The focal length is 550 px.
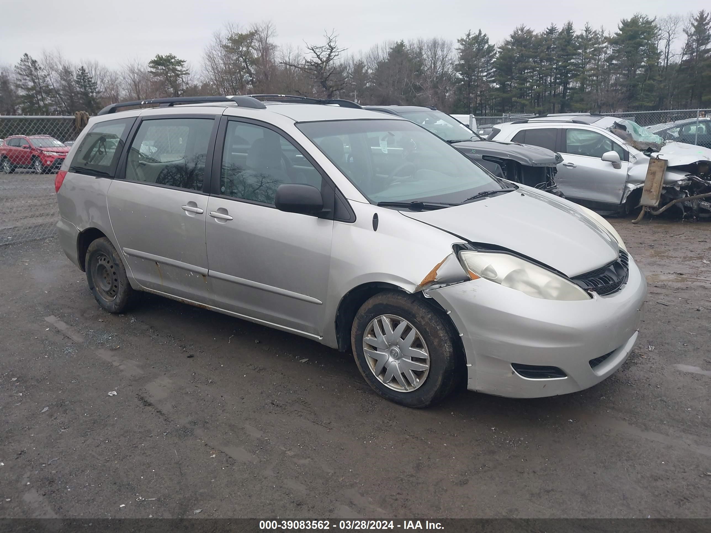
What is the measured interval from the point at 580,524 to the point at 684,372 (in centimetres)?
192

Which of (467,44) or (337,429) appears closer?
(337,429)

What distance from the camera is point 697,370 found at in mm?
3816

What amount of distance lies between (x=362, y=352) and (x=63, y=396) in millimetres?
2099

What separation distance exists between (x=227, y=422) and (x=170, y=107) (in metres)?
2.84

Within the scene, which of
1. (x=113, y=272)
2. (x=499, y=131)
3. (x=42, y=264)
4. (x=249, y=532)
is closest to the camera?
(x=249, y=532)

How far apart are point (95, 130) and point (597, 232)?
176 inches

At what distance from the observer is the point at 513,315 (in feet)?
9.50

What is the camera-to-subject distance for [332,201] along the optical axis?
3502mm

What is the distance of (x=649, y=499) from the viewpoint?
8.43ft

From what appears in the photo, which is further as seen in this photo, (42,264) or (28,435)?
(42,264)

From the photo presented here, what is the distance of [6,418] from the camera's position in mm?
3494

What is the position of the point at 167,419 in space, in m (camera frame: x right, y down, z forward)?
(-1.18, 0.95, 3.41)

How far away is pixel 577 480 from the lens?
8.94 ft

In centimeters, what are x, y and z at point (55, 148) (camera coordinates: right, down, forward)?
(-864, -340, 1576)

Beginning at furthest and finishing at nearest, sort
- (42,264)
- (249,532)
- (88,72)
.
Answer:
1. (88,72)
2. (42,264)
3. (249,532)

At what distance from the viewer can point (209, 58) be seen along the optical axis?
1735 inches

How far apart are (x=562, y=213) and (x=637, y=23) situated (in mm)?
55034

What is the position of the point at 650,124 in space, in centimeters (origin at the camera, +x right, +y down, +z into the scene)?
(997, -482, 1848)

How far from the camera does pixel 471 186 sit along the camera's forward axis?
411 cm

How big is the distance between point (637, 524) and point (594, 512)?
0.18m

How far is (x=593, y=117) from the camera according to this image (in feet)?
36.0
